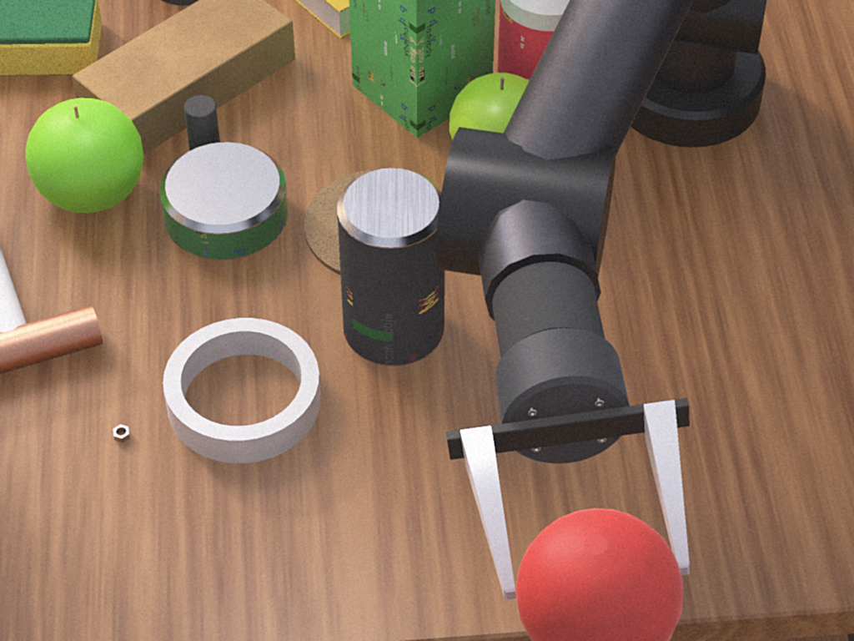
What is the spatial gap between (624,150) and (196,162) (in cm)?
30.3

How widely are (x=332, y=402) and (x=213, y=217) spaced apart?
156mm

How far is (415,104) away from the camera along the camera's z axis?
4.452ft

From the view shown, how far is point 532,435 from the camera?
977 millimetres

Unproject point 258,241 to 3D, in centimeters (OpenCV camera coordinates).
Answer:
(-11.3, -5.3, 130.0)

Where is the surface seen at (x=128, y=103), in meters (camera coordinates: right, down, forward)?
(-0.208, -0.151, 1.349)

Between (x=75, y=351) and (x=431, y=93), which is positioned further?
(x=431, y=93)

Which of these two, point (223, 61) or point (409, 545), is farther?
point (223, 61)

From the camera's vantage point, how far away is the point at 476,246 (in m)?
1.07

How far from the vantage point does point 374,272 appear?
1.18 metres

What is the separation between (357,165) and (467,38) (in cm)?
11.8

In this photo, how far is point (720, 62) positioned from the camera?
134.5 centimetres

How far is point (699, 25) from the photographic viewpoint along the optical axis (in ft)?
4.26

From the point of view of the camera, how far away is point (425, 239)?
1162 millimetres

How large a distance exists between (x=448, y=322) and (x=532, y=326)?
27.8 centimetres

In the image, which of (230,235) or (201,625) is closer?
(201,625)

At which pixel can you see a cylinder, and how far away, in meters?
(201, 121), 1.332 meters

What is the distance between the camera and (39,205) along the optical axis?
1.34 metres
